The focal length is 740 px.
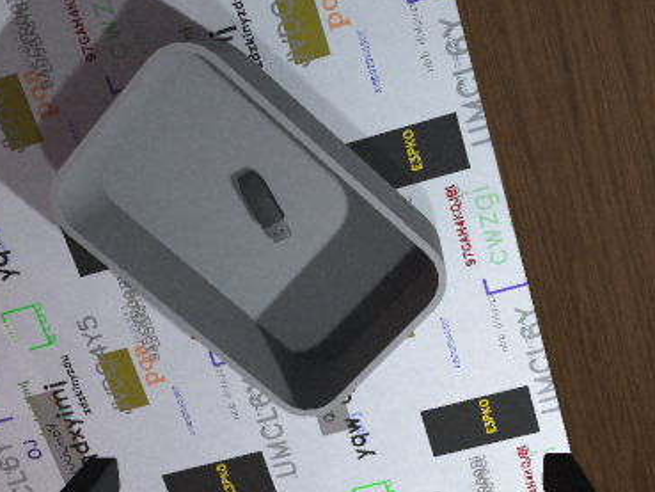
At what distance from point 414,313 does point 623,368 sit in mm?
1024

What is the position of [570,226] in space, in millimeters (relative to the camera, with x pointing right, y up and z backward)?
(422, 34, -1253)

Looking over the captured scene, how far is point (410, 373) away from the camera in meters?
0.511

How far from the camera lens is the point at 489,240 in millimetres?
479

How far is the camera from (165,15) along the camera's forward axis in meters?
0.458

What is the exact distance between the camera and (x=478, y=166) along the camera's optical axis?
18.35 inches

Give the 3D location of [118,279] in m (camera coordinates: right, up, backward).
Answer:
(-0.142, -0.023, -0.512)

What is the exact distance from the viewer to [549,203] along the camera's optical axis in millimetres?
1245

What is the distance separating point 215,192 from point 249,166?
0.029m

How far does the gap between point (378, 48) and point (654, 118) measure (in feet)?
2.957

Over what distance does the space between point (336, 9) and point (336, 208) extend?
0.125 metres

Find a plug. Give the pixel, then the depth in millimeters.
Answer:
(265,206), 475 millimeters

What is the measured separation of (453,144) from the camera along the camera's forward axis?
0.464 meters

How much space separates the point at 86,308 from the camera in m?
0.520

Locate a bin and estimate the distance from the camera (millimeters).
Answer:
(217, 249), 496 millimeters

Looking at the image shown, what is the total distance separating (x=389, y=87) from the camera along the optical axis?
458 millimetres
